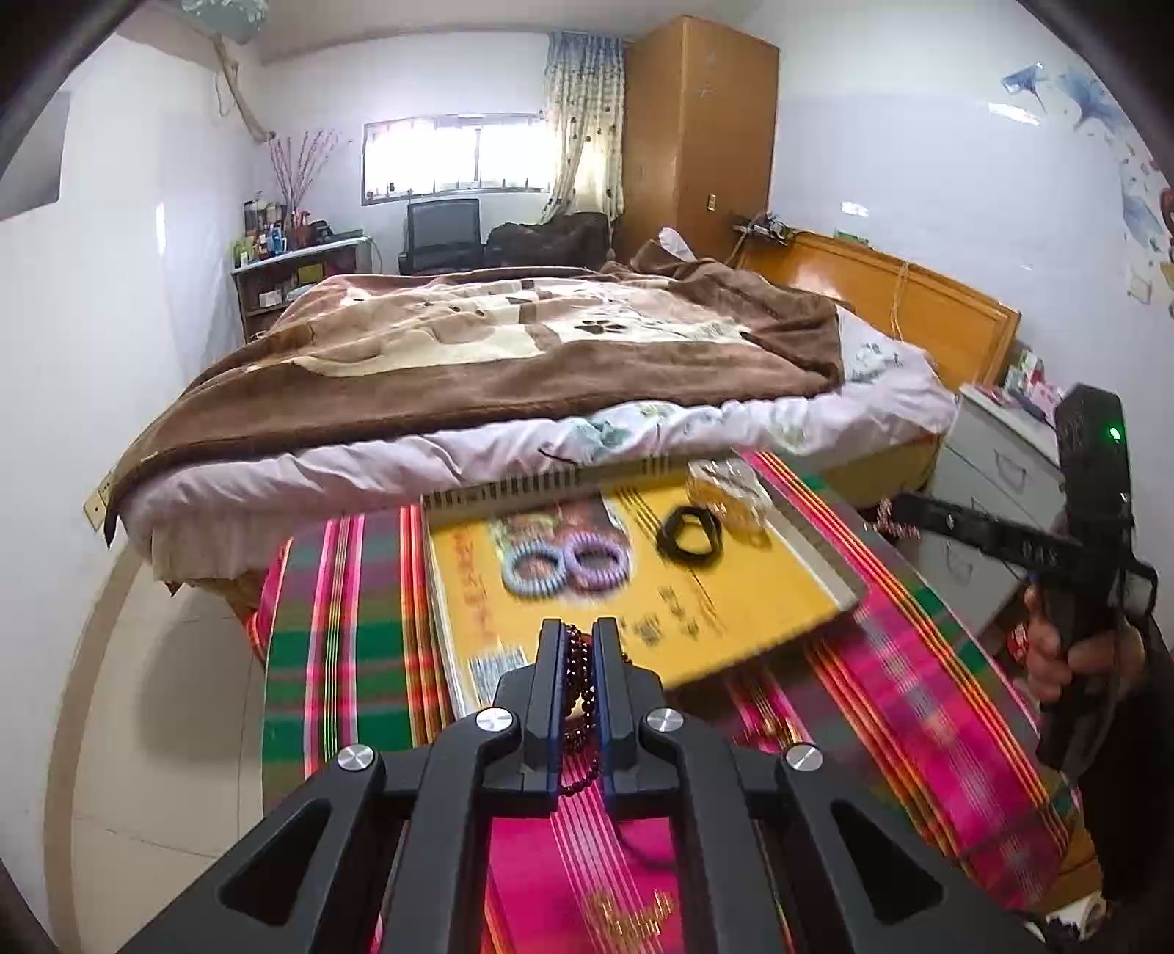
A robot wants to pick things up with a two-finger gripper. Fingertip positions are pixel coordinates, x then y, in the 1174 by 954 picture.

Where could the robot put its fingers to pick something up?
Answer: [[564, 535], [575, 607]]

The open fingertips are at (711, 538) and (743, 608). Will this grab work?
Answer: No

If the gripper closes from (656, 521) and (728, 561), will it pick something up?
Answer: Yes

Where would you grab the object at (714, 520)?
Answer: [[649, 528], [730, 551]]

